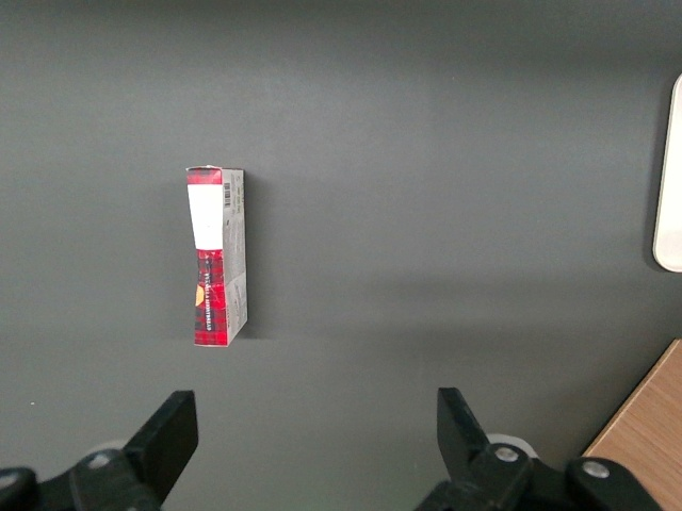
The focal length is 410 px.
At what distance from the camera does the surface at (453, 281) appear, in m? A rough figure will do.
Answer:
0.55 m.
Compute the norm of the vector from the surface at (432, 245) to the surface at (453, 281). In m, please. A rough figure will do.
Answer:
0.06 m.
From the camera, how far is the surface at (441, 30), in m? A rough figure will do.
Answer:
0.49 m.
